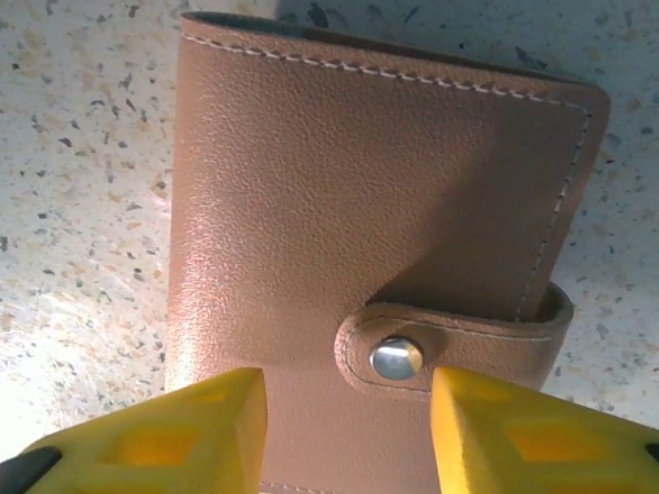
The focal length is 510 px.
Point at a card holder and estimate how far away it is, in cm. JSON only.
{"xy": [378, 212], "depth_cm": 8.8}
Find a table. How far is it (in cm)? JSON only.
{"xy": [51, 81], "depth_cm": 10.9}
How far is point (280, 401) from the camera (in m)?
0.107
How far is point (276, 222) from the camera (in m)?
0.090
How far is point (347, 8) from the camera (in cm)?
9.5
